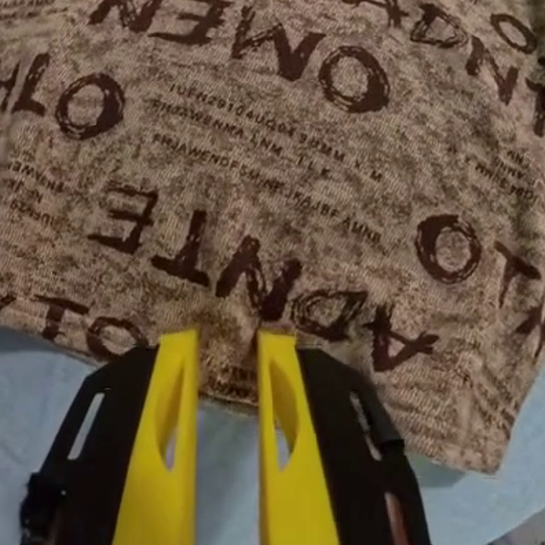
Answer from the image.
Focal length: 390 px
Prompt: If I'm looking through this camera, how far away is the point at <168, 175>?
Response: ~180 mm

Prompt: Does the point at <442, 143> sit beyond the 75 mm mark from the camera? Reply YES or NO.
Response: YES

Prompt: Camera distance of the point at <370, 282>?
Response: ~185 mm

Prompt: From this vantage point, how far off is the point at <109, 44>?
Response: ~176 mm

